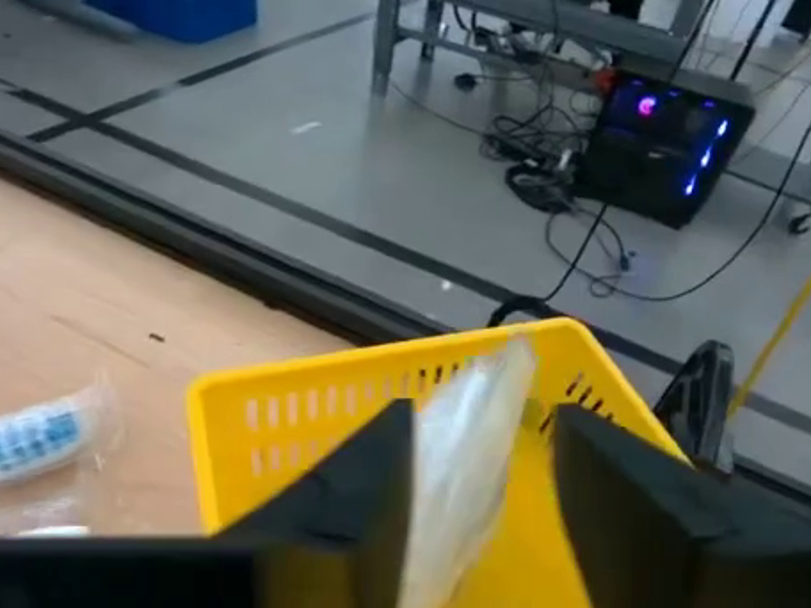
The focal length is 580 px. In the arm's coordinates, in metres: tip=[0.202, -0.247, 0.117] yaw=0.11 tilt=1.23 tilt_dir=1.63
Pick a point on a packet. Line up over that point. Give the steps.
Packet: pixel (457, 452)
Where the gripper would land: (462, 479)
Gap right in the picture ≈ -0.001 m
Gap up in the picture ≈ 0.005 m
Picture right, in the arm's axes = (cos(yaw), sin(yaw)) = (cos(0.11), sin(0.11)) = (0.994, 0.110)
Picture up, in the arm's axes = (-sin(yaw), cos(yaw)) = (-0.110, 0.994)
Move = gap right · picture right + gap up · picture up = -0.001 · (0.994, 0.110) + 0.005 · (-0.110, 0.994) = (-0.002, 0.005) m
New position = tip + move = (0.202, -0.247) + (-0.002, 0.005) = (0.200, -0.242) m
Distance to move = √((-0.002)² + 0.005²) = 0.005 m
Already lined up (within 0.02 m)? 0.005 < 0.02, so yes
